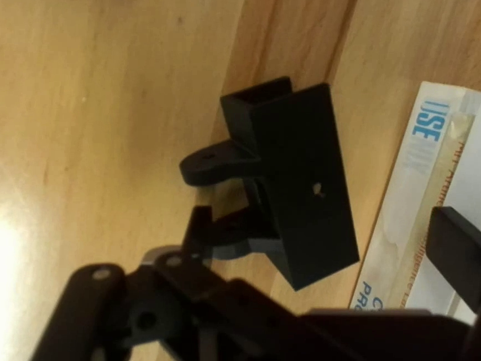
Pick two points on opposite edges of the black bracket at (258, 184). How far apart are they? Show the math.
Physical size ~ 7.3 cm
Endpoints: (242, 91), (272, 262)
Size in the image = sqrt((272 - 242)**2 + (262 - 91)**2) = 174 px
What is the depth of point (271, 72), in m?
0.164
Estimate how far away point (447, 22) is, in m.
0.184
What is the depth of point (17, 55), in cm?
13.5
